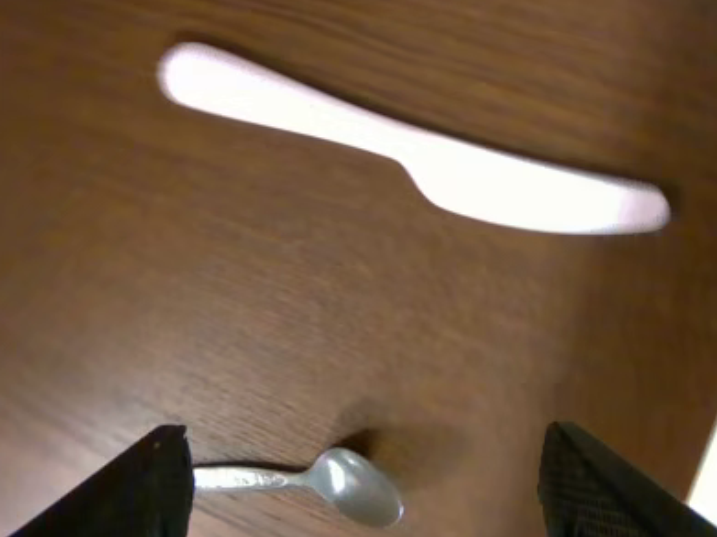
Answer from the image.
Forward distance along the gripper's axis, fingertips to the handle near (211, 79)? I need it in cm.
14.9 cm
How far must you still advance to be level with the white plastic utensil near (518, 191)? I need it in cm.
10.8 cm
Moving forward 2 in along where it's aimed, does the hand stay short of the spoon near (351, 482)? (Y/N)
Y
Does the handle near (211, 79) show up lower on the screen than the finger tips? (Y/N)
N
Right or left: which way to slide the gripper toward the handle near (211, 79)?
left
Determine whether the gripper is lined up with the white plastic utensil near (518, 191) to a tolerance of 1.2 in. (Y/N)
N
